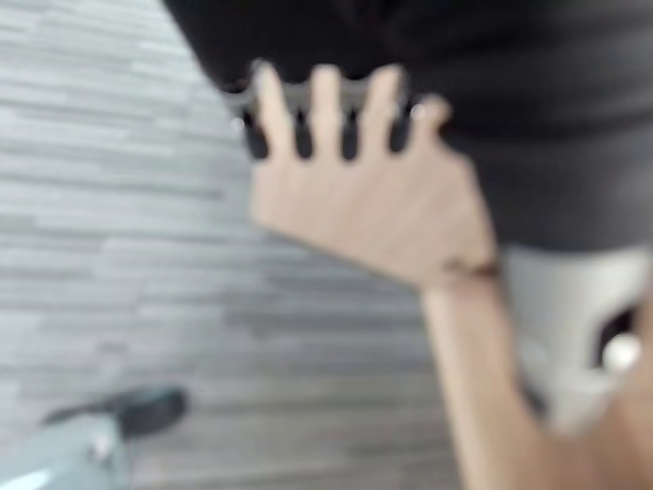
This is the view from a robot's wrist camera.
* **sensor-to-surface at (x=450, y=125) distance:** 7 centimeters
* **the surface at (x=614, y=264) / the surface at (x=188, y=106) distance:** 87 centimeters
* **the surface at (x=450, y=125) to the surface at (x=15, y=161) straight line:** 80 centimeters
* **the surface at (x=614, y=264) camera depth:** 7 centimeters
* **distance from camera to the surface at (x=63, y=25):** 82 centimeters
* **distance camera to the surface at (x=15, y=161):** 57 centimeters
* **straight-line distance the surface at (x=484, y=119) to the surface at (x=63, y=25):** 121 centimeters
